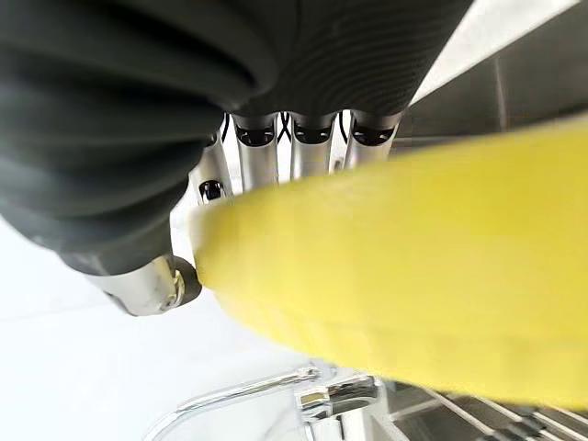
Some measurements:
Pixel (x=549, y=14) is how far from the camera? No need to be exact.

Roughly 13 centimetres.

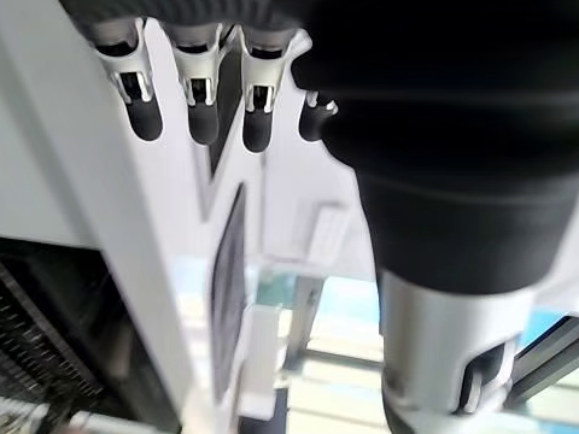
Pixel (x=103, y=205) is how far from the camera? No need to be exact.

Roughly 19 centimetres.

